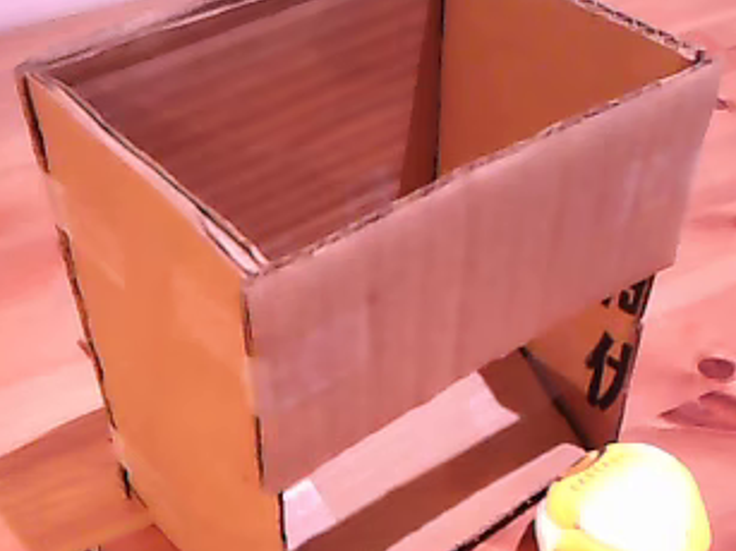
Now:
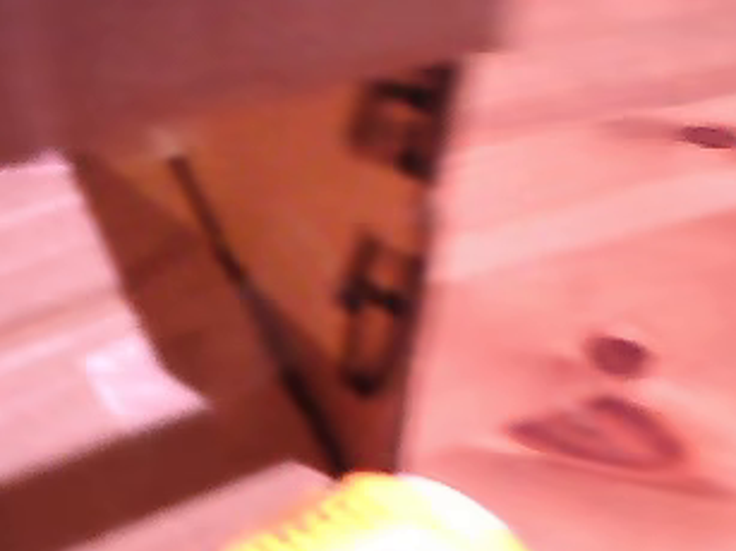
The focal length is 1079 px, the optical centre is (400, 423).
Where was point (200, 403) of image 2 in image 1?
[514, 417]
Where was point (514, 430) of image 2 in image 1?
[666, 415]
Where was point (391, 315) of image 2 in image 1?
[616, 370]
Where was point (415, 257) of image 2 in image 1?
[631, 346]
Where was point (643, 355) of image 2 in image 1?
[731, 366]
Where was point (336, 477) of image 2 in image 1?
[584, 447]
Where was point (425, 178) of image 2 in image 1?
[633, 314]
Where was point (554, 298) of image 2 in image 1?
[676, 338]
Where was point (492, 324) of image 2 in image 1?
[644, 357]
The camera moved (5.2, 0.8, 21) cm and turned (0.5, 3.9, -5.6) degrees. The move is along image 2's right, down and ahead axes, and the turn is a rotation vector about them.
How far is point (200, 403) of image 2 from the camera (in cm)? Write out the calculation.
Same point in image 1: (514, 417)
Lens distortion: small
With the camera's turn undone = (514, 417) rotated by (-0.5, -3.9, 5.6) degrees = (440, 434)
Disparity in x = 440 - 200 = 240 px
Pixels from centre = 440 - 400 = 40 px
Depth = (focal length * move right - pixels from centre * move ahead) / disparity = (1079 * 5.2 - 40 * 21) / 240 = (5610.8 - 840) / 240 = 4770.8 / 240 = 19.9 cm
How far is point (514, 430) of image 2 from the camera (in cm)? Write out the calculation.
Same point in image 1: (666, 415)
Lens distortion: small
With the camera's turn undone = (666, 415) rotated by (-0.5, -3.9, 5.6) degrees = (588, 447)
Disparity in x = 588 - 514 = 74 px
Pixels from centre = 588 - 400 = 188 px
Depth = (focal length * move right - pixels from centre * move ahead) / disparity = (1079 * 5.2 - 188 * 21) / 74 = (5610.8 - 3948) / 74 = 1662.8 / 74 = 22.5 cm
